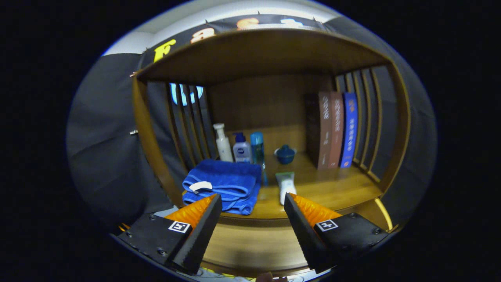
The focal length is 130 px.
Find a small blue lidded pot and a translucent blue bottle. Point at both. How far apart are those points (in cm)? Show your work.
Small blue lidded pot: at (285, 153), depth ≈ 41.3 cm
Translucent blue bottle: at (257, 146), depth ≈ 38.1 cm
Difference in the image plane ≈ 9.5 cm
Depth difference = 41.3 − 38.1 = 3.2 cm
Straight-line distance = √(difference in the image plane² + depth difference²) = √(9.5² + 3.2²) = 10.0 cm
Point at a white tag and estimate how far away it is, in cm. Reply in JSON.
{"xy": [201, 186], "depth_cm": 24.9}
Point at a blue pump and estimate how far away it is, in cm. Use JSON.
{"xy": [242, 148], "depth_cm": 42.4}
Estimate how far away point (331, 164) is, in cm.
34.8
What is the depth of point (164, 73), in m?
0.200
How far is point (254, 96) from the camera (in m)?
0.459
